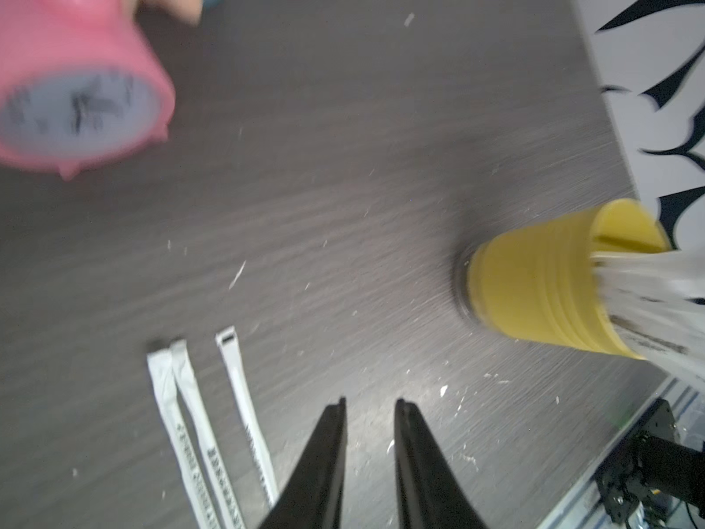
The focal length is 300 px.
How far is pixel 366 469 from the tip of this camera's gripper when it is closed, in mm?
229

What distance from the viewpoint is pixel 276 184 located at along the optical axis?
0.908 feet

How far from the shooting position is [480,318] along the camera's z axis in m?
0.329

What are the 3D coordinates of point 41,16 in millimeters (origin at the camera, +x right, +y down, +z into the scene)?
(-142, -106, 138)

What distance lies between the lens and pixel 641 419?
0.437 meters

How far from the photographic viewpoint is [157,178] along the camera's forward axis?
0.243 metres

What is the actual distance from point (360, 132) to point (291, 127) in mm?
74

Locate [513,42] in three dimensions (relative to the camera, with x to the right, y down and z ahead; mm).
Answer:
(245, -316, 425)

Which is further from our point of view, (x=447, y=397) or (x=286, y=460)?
(x=447, y=397)

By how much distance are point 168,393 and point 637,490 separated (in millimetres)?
591

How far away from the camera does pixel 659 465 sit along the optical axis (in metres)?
0.392

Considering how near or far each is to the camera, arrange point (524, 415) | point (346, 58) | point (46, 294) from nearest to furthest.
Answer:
point (46, 294)
point (346, 58)
point (524, 415)

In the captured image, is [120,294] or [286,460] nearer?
[120,294]

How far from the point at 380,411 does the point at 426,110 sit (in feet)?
1.057

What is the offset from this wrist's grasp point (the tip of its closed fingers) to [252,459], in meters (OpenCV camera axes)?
(-0.085, 0.100, 0.152)

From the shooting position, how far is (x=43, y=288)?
0.214 metres

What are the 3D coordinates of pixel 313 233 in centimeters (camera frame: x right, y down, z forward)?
(-3.6, -2.9, 28.6)

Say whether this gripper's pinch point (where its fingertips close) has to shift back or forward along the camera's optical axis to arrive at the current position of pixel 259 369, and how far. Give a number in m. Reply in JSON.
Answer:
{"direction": "forward", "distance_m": 0.161}

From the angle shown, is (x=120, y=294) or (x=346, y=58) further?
(x=346, y=58)

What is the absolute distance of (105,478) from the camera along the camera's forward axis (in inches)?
8.55

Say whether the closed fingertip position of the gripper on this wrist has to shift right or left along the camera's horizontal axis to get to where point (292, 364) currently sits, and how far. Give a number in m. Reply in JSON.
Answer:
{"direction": "left", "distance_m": 0.057}

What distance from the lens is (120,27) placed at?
0.160 m

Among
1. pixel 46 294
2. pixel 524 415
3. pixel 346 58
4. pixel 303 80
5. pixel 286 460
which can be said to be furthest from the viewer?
pixel 524 415

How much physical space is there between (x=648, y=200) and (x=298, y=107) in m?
0.703

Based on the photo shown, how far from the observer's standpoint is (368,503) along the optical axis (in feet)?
0.921

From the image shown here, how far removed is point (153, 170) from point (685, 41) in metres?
0.799

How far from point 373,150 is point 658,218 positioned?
634 mm
